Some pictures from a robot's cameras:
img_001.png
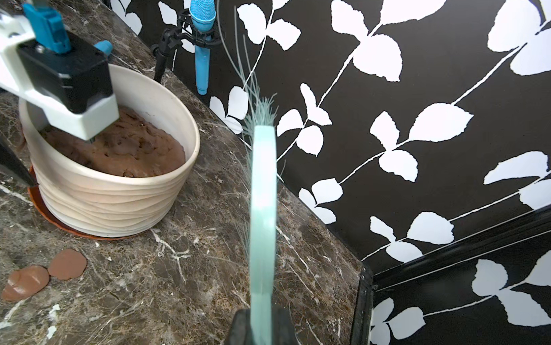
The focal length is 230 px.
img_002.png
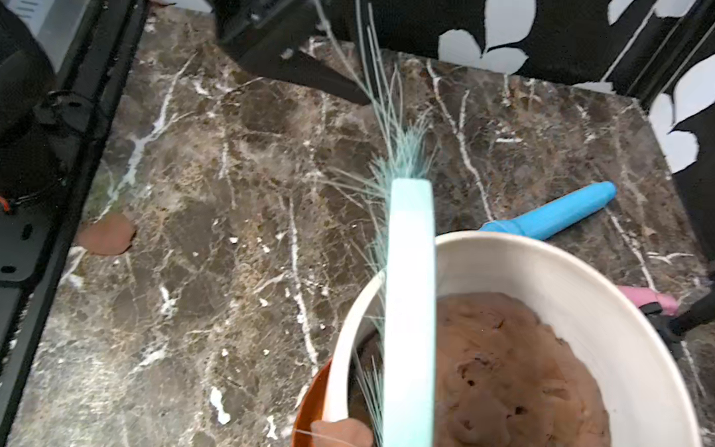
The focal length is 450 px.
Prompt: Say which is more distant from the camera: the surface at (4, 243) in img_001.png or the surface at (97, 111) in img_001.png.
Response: surface at (4, 243) in img_001.png

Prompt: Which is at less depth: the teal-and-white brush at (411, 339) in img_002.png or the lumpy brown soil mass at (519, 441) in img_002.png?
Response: teal-and-white brush

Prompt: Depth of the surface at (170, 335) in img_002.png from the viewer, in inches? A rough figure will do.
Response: 15

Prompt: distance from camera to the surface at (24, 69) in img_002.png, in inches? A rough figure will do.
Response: 14

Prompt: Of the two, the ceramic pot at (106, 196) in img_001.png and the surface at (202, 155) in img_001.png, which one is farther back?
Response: surface at (202, 155) in img_001.png

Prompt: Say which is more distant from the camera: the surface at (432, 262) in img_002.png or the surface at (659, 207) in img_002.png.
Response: surface at (659, 207) in img_002.png

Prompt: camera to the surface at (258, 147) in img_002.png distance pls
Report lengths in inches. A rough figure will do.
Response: 20

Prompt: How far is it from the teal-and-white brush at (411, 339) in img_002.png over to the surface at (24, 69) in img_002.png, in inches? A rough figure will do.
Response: 15

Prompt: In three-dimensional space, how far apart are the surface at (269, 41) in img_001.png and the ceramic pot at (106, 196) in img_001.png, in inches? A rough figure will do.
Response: 20

